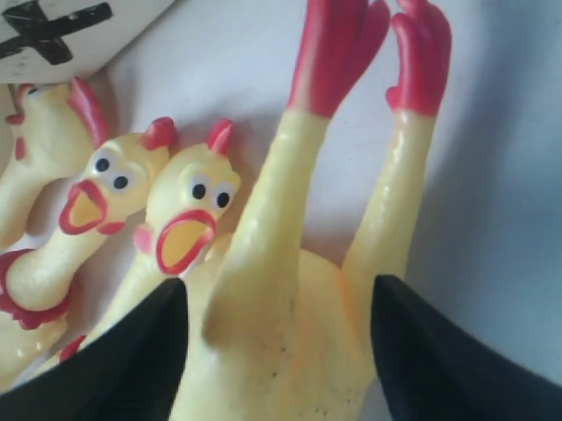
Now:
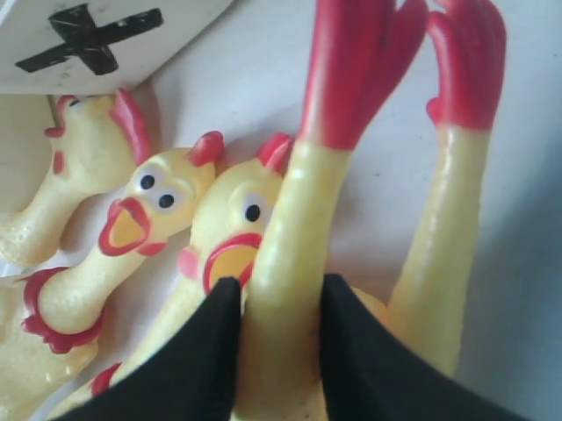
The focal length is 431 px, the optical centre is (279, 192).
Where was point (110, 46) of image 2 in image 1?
[63, 38]
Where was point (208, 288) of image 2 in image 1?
[161, 262]
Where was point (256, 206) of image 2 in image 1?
[202, 185]
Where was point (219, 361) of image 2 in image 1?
on the gripper
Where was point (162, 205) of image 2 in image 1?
[116, 186]
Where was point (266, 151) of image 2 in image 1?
[212, 135]
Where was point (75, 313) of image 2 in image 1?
[42, 291]
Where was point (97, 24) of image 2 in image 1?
[49, 18]
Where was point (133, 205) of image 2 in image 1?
[89, 187]
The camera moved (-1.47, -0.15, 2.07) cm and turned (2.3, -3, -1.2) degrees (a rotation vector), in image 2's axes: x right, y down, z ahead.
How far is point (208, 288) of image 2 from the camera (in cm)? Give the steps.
Match in image 1: (161, 262)
Lens distortion: small
Without the rotation = (161, 262) rotated by (-2.3, 3, 1.2) degrees = (183, 277)
Shift in x = 183 − 208 = -25 px
Pixels from centre = 183 − 279 = -96 px
Depth = (focal length × move right − pixels from centre × move ahead) ÷ shift = (431 × (-1.47) − (-96) × 2.07) ÷ (-25) = (-633.57 − (-198.72)) ÷ (-25) = -434.85 ÷ (-25) = 17.4 cm
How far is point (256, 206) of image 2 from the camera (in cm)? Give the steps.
Match in image 1: (202, 185)
Lens distortion: small
Without the rotation = (202, 185) rotated by (-2.3, 3, 1.2) degrees = (225, 201)
Shift in x = 225 − 256 = -31 px
Pixels from centre = 225 − 279 = -54 px
Depth = (focal length × move right − pixels from centre × move ahead) ÷ shift = (431 × (-1.47) − (-54) × 2.07) ÷ (-31) = (-633.57 − (-111.78)) ÷ (-31) = -521.79 ÷ (-31) = 16.8 cm
